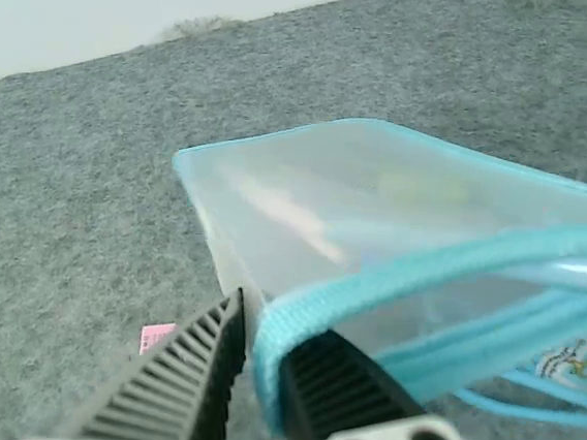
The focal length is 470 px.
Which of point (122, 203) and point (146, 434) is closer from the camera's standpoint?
point (146, 434)

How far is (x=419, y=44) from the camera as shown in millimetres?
326

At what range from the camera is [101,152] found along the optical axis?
0.298 meters

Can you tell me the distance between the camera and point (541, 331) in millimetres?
133

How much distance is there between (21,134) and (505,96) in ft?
1.041

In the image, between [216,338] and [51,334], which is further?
[51,334]

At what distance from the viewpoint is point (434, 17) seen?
343 millimetres

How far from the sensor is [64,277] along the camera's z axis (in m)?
0.243

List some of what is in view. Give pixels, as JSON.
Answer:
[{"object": "pouch", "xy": [378, 202]}]

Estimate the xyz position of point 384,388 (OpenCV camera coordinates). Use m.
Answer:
(0.017, 0.032, 0.087)

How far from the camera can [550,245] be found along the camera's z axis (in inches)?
4.38

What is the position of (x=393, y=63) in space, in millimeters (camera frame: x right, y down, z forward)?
(68, -106, 318)

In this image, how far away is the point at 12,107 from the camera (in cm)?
34.1

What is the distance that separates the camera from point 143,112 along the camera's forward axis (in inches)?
12.64

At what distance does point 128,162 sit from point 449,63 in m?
0.217

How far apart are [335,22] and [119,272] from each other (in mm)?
246

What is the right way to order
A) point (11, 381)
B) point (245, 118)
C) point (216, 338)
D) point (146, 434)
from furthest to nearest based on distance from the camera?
point (245, 118), point (11, 381), point (216, 338), point (146, 434)

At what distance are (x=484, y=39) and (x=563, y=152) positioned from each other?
0.360 ft
